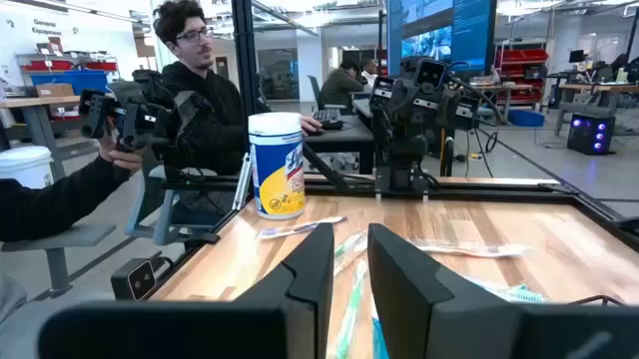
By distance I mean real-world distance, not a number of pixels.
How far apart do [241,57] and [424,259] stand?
2.475 feet

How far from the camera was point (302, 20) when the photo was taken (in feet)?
16.983

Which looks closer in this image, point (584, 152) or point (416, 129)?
point (416, 129)

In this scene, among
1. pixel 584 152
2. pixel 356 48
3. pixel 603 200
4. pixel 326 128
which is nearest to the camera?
pixel 326 128

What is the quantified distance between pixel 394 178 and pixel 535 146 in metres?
4.776

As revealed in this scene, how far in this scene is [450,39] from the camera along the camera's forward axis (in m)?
1.070

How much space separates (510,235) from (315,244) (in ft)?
2.012

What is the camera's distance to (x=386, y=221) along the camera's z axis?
2.140 ft

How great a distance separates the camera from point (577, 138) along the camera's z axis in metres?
4.252

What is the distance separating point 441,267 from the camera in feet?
0.235

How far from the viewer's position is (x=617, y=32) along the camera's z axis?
186.76 inches

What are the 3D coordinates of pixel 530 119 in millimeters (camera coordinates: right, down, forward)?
(3664, -1059, 5579)

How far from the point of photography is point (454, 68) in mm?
1072

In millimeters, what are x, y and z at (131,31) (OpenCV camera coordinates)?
(-2880, -2280, 4919)

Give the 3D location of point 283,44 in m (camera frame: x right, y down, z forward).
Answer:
(-0.588, -2.196, 5.223)

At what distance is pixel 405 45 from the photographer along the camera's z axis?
1.332 m

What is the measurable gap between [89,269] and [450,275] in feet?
8.440

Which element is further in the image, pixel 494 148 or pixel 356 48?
pixel 356 48

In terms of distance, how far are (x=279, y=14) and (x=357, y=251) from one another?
17.638 feet

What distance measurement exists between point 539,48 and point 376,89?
6348 millimetres

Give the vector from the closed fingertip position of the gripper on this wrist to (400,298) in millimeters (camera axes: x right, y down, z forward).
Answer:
(8, 8, -36)

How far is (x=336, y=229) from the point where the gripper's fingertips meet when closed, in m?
0.523

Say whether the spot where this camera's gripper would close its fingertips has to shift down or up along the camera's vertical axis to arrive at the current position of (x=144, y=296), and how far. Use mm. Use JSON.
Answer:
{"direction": "down", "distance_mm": 139}

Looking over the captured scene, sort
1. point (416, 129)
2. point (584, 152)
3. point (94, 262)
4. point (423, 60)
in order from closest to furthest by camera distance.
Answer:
point (423, 60)
point (416, 129)
point (94, 262)
point (584, 152)

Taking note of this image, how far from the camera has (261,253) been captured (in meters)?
0.553

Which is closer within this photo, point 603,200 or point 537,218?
point 537,218

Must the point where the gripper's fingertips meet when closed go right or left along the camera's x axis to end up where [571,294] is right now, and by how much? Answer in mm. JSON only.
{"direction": "right", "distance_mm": 326}
